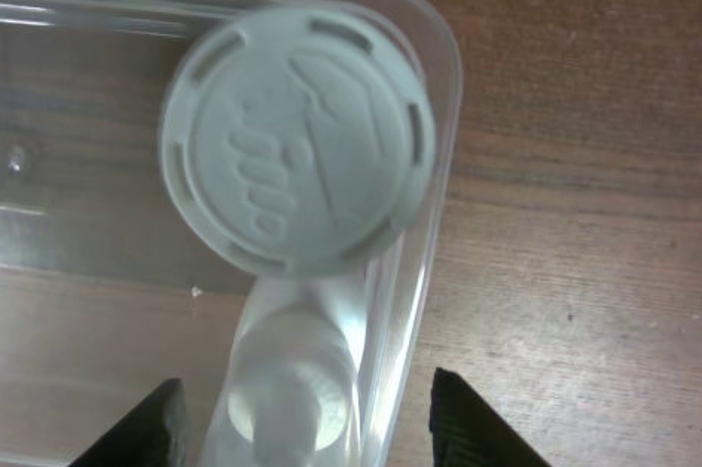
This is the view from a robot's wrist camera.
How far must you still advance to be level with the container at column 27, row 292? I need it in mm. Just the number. 130
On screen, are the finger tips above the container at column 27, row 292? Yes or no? no
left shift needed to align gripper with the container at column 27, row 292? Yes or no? yes
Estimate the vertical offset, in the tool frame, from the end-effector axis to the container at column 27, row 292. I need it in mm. 56 down
